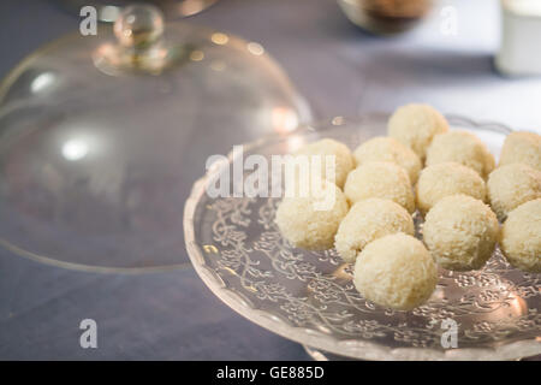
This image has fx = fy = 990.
the depth at the coconut truffle ball near (396,272)?
=> Approx. 38.8 centimeters
the depth at the glass dome knob near (138,27)?
=> Approx. 52.8 centimeters
Does a 5.2 centimeters opening suffice to grasp the glass dome knob near (138,27) across its width?
=> Yes
gripper aperture needed for the coconut truffle ball near (396,272)?
=> Approx. 2.9 centimeters
Distance, the coconut truffle ball near (396,272) to the glass dome knob near (138,27)?
=> Approx. 22.0 centimeters
